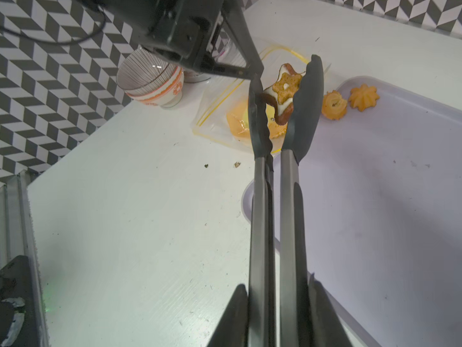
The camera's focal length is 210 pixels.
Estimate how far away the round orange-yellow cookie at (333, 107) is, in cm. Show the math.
True span: about 4.1 cm
Edges: (332, 119), (336, 91)
Span in the image = sqrt((336 - 332)^2 + (119 - 91)^2) = 28 px
Depth = focal length * true span / span in the image = 210 * 4.1 / 28 = 30.7 cm
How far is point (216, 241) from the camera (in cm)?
28.1
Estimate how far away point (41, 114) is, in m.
0.431
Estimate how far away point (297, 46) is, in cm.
43.8
